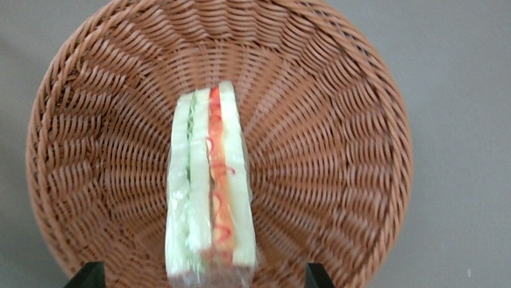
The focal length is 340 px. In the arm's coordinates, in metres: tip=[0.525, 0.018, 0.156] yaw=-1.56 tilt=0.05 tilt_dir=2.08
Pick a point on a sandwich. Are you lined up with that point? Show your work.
Sandwich: at (211, 190)
Spot straight below the gripper: (212, 245)
Offset right in the image ≈ -0.003 m
Offset up in the image ≈ 0.024 m
Image right, in the arm's axes = (cos(yaw), sin(yaw)) = (cos(-1.56), sin(-1.56)) = (0.011, -1.000)
Image up, in the arm's axes = (-sin(yaw), cos(yaw)) = (1.000, 0.011)
Move = offset right × image right + offset up × image up = -0.003 × (0.011, -1.000) + 0.024 × (1.000, 0.011) = (0.024, 0.003) m
Goal = tip + move = (0.525, 0.018) + (0.024, 0.003) = (0.549, 0.021) m
Length of the move = √(0.024² + 0.003²) = 0.024 m
Lined up (within 0.02 m)? 0.024 ≥ 0.02, so no
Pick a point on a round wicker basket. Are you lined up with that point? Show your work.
Round wicker basket: at (318, 119)
Spot straight below the gripper: (212, 245)
Offset right in the image ≈ 0.080 m
Offset up in the image ≈ 0.060 m
Image right, in the arm's axes = (cos(yaw), sin(yaw)) = (cos(-1.56), sin(-1.56)) = (0.011, -1.000)
Image up, in the arm's axes = (-sin(yaw), cos(yaw)) = (1.000, 0.011)
Move = offset right × image right + offset up × image up = 0.080 × (0.011, -1.000) + 0.060 × (1.000, 0.011) = (0.061, -0.079) m
Goal = tip + move = (0.525, 0.018) + (0.061, -0.079) = (0.586, -0.061) m
Length of the move = √(0.061² + (-0.079)²) = 0.100 m
Lined up (within 0.02 m)? 0.100 ≥ 0.02, so no
